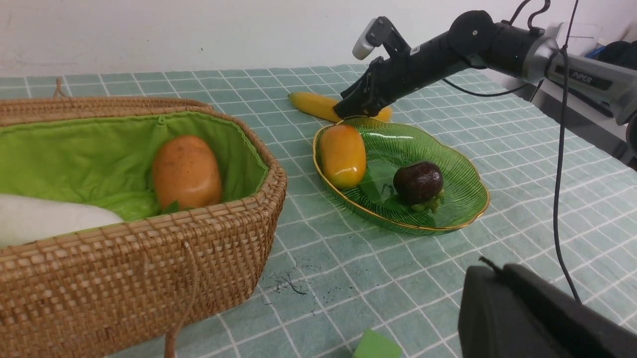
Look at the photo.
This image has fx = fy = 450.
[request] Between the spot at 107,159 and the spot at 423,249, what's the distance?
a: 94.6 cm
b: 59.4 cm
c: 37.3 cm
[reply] c
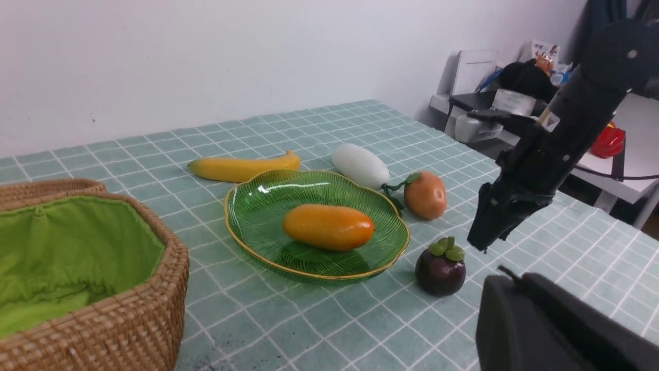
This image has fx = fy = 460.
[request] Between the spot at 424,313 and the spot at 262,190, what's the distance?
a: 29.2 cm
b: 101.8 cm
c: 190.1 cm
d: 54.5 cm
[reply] a
